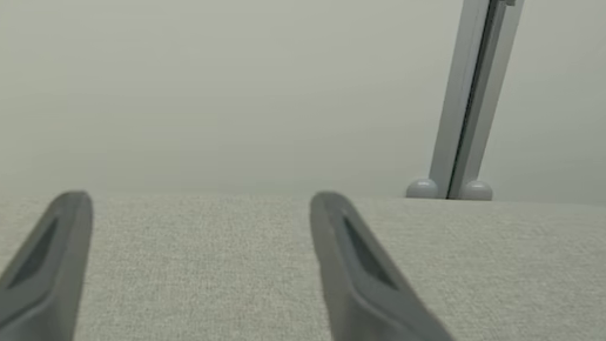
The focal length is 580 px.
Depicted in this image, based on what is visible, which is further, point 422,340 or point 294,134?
point 294,134

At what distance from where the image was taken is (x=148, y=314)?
0.32 metres

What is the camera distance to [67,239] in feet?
0.28

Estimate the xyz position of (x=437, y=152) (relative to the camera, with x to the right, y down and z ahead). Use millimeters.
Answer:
(173, -25, 788)

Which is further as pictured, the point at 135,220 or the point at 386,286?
the point at 135,220

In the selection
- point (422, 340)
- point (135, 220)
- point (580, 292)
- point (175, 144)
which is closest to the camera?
point (422, 340)

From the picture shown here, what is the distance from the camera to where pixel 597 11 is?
0.72m

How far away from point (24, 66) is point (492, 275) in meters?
0.61

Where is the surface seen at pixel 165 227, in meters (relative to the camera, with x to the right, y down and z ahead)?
(-0.101, 0.042, 0.414)

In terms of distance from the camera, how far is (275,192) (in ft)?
2.61

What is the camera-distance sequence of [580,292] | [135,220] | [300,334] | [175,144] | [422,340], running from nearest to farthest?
[422,340] < [300,334] < [580,292] < [135,220] < [175,144]

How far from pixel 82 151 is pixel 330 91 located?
0.34 metres

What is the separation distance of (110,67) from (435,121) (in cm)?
42.0

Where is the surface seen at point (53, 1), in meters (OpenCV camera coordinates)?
(-0.304, -0.208, 0.666)

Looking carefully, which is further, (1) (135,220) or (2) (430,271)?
(1) (135,220)

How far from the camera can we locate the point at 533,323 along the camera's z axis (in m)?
0.34

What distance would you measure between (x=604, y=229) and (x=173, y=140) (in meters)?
0.50

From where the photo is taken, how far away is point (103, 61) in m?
0.70

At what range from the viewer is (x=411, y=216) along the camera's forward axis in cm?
46.1

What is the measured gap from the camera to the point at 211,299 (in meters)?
0.34

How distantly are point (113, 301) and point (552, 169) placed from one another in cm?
65.4

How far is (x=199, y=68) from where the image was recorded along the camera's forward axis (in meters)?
0.71

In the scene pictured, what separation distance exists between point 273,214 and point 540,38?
18.00 inches
